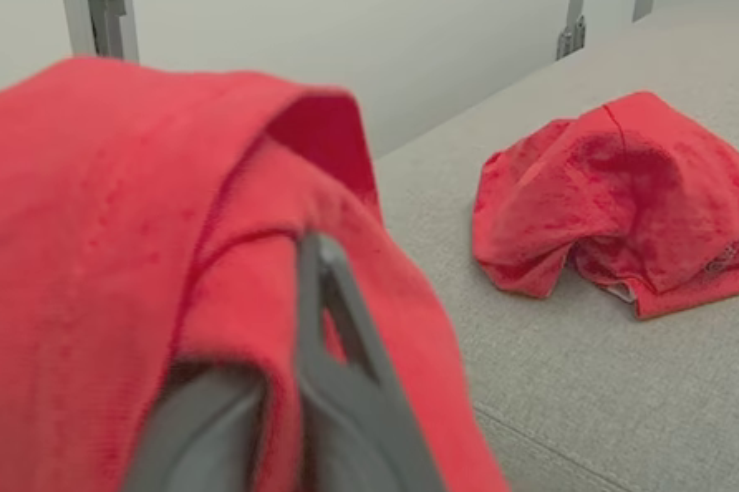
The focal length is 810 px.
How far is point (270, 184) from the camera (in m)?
0.099
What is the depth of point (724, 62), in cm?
86.9
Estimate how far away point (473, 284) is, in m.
0.539
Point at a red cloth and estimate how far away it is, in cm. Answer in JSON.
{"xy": [620, 192], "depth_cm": 49.8}
